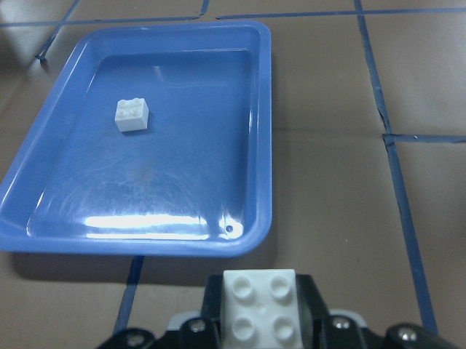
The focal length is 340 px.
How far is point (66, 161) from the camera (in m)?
0.383
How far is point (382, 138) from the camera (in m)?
0.363
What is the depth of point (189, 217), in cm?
32.6
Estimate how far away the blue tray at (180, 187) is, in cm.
36.8
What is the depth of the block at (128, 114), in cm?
38.1
